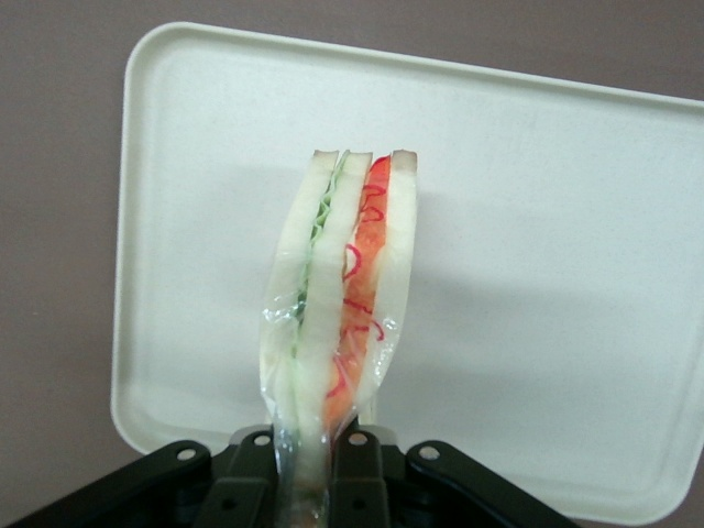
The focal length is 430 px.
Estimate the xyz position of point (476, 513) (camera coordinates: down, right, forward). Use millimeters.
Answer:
(52, 26, 90)

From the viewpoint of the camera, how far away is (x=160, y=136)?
250 millimetres

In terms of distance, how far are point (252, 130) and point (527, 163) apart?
0.16m

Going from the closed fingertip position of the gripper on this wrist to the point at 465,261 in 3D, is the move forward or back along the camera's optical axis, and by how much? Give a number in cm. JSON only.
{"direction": "forward", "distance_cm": 9.8}

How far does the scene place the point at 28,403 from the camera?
0.29 metres

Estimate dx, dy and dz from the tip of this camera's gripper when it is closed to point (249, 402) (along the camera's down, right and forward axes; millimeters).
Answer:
(35, -58, 118)

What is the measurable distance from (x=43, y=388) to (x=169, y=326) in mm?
102

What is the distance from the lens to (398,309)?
0.464ft

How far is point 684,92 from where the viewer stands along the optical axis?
0.24 m

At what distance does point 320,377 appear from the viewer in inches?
5.06

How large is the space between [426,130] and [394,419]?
18.5 cm

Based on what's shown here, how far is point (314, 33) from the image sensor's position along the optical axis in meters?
0.24

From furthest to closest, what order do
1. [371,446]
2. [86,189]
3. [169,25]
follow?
1. [86,189]
2. [169,25]
3. [371,446]

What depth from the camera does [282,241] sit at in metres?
0.15

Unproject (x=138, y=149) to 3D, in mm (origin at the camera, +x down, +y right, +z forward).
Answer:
(-71, -128, 250)

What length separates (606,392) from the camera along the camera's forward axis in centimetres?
27.7

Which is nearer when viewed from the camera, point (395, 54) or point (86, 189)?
point (395, 54)

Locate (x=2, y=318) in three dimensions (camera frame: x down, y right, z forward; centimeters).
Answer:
(3.2, -22.9, 27.7)

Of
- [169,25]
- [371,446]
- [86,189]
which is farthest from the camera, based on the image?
[86,189]

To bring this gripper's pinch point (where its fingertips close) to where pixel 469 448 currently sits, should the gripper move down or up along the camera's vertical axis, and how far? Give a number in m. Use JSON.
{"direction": "down", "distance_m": 0.068}

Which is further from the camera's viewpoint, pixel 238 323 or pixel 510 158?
pixel 238 323

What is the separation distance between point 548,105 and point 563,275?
0.10 metres

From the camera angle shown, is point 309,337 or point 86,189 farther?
point 86,189

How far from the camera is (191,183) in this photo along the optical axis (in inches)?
10.04

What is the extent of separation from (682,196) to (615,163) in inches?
1.80

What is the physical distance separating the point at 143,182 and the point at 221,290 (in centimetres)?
8.0

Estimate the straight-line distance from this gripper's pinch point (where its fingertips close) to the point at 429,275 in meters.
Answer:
0.12
